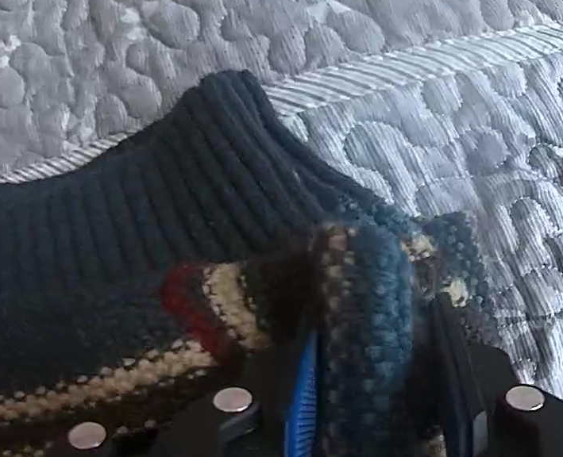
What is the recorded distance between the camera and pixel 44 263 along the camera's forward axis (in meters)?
0.18

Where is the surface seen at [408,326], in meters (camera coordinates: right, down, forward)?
(0.027, 0.022, 0.103)

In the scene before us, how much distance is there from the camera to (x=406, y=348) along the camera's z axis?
0.324ft

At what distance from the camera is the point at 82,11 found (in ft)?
0.72

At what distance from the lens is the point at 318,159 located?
0.17 meters

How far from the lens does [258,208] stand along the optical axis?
0.17m

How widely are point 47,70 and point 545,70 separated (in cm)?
23.8

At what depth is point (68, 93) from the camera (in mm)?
209

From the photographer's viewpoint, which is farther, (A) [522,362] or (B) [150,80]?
(B) [150,80]

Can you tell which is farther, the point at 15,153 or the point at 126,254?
the point at 15,153

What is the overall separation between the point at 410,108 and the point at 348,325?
0.387ft

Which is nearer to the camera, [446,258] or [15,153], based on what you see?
[446,258]

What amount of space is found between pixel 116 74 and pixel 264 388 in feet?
0.57

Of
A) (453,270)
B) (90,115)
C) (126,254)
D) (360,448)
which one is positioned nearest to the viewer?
(360,448)

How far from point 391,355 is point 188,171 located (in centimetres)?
11.3

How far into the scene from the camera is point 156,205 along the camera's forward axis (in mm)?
181

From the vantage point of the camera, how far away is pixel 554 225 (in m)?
0.17

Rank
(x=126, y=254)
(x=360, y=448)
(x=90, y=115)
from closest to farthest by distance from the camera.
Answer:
(x=360, y=448) → (x=126, y=254) → (x=90, y=115)

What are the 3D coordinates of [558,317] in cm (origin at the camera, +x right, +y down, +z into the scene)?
(10.5, 3.7, 16.5)

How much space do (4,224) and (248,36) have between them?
137 mm

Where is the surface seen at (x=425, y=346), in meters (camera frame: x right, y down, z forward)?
(0.030, 0.026, 0.101)

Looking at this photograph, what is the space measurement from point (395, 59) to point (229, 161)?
0.08m

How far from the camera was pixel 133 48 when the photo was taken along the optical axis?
20.9 cm
